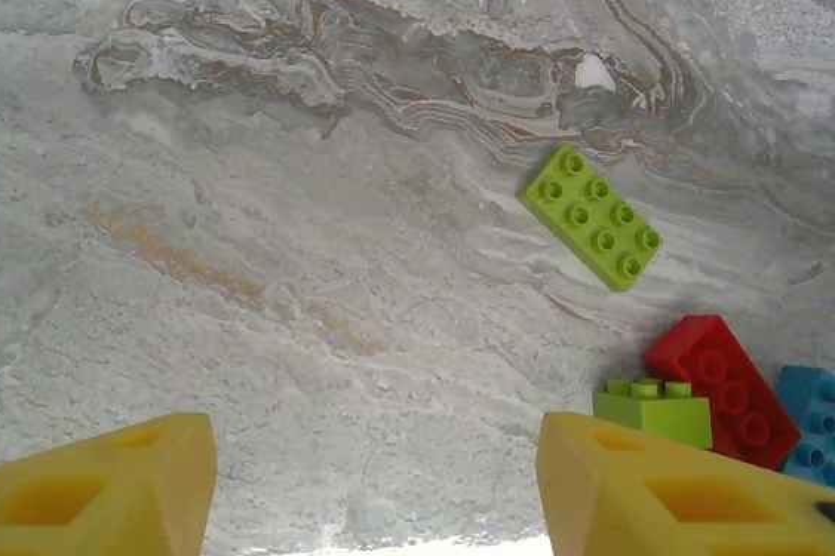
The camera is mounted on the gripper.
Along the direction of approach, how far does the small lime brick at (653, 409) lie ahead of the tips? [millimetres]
About 102 mm.
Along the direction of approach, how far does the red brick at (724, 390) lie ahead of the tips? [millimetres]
About 122 mm.
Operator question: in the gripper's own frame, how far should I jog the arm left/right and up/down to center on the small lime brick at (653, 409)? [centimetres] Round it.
Right: 11 cm, down: 9 cm.
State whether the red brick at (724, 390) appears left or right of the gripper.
Right.
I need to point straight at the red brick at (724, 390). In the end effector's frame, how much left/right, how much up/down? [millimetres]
Right: 147 mm, down: 95 mm.
